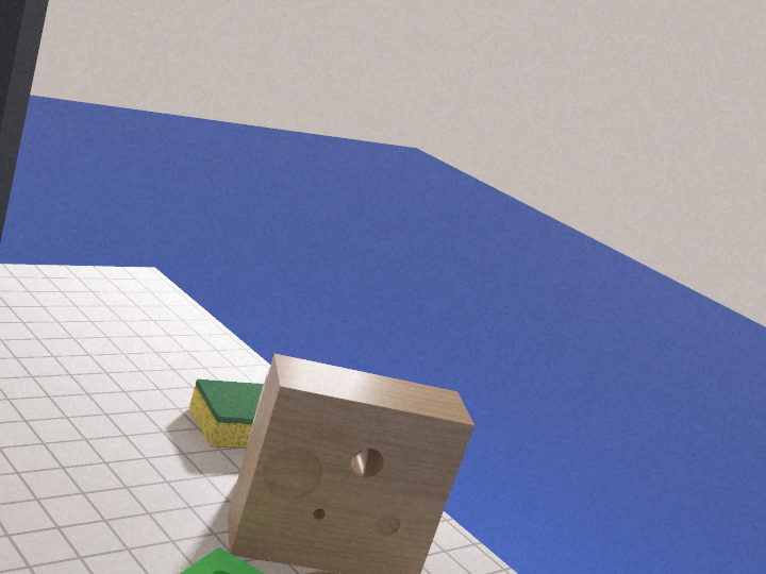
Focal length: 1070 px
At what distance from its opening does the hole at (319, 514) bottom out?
12 mm
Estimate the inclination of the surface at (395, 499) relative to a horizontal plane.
90 deg
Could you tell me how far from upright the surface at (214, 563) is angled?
90 deg
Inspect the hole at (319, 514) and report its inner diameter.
9 mm
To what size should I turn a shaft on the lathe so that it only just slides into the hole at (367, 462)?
25 mm
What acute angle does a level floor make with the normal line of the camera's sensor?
17 deg
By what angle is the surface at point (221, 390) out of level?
0 deg
